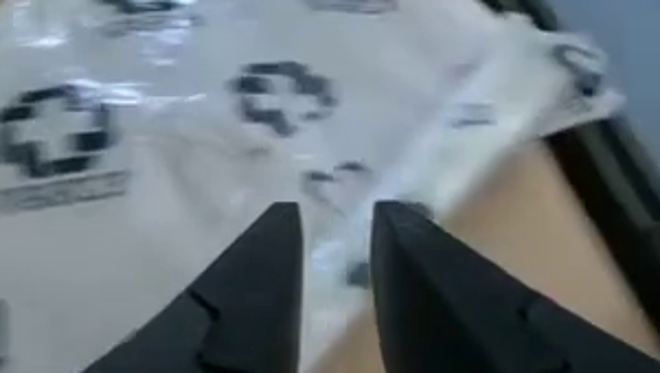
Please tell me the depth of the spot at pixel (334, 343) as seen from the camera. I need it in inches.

7.1

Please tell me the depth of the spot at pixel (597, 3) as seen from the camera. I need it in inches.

61.1

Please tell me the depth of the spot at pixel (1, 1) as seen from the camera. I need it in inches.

7.5

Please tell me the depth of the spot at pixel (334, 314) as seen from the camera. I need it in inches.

7.1

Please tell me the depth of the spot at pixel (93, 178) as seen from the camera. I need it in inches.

7.0

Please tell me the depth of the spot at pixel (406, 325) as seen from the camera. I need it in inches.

3.4

